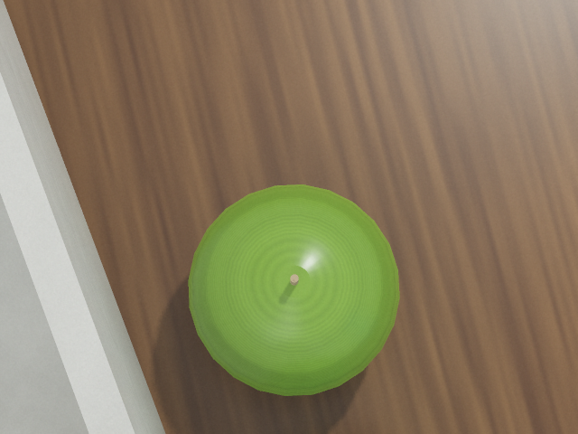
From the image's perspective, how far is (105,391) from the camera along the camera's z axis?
46.5cm

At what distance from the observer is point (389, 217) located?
592 millimetres

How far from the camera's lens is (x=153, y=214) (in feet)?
1.942

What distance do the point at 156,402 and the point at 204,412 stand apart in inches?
0.66

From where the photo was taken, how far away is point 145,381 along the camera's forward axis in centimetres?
58.4

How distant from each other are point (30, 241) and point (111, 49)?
0.146 metres

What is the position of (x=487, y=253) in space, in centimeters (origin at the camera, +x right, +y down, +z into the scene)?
(6.9, 1.3, 59.0)

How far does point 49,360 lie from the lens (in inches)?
22.93

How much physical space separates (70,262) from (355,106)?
161mm

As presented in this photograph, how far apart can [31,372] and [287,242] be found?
0.113m

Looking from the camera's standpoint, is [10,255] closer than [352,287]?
No

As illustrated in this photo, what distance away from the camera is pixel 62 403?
0.581 metres

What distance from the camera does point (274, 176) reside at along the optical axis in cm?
59.4

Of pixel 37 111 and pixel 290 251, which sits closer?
pixel 290 251

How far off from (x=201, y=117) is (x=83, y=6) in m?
0.058

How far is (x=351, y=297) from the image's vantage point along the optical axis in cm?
52.9

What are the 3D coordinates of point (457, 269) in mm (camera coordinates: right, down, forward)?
(59, 18, 590)

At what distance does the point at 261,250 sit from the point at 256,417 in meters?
0.080

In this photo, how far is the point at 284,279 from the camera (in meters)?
0.525

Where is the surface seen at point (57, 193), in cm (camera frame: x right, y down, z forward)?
(-7.0, -0.7, 51.3)
